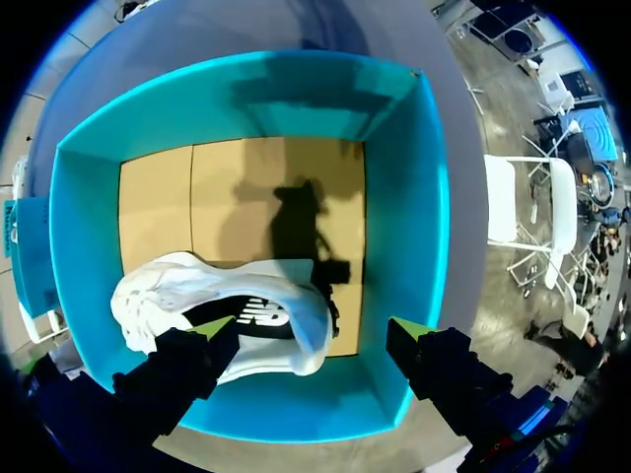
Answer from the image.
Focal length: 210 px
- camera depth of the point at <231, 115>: 0.159 meters
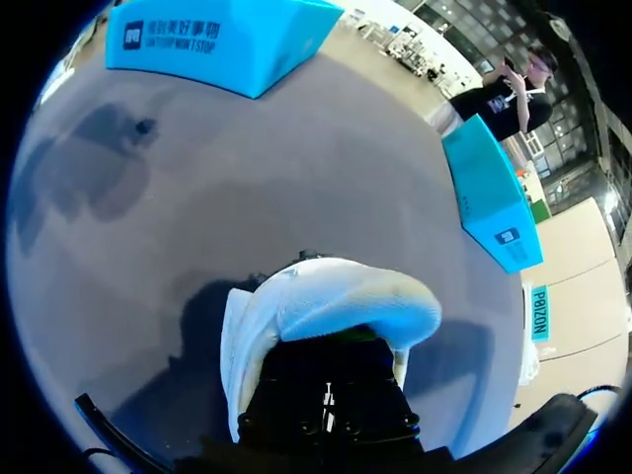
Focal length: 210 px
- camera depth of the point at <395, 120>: 0.356 meters
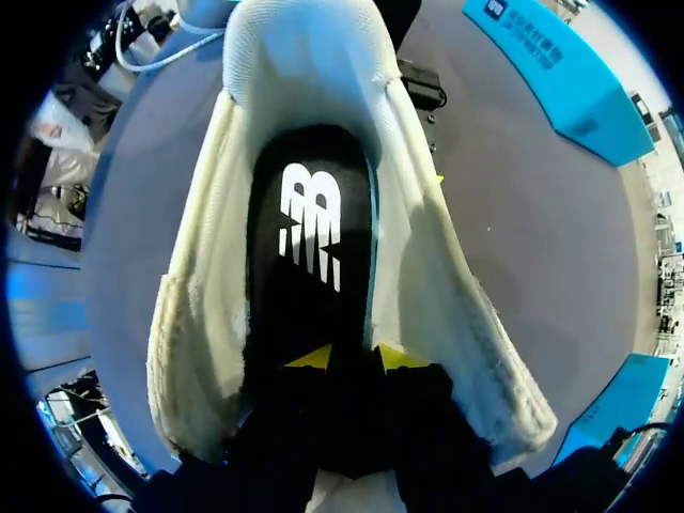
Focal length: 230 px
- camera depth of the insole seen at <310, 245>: 0.107 meters
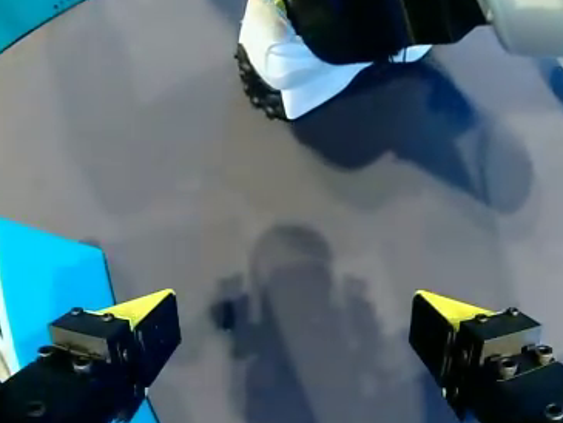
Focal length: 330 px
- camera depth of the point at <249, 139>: 0.304 meters
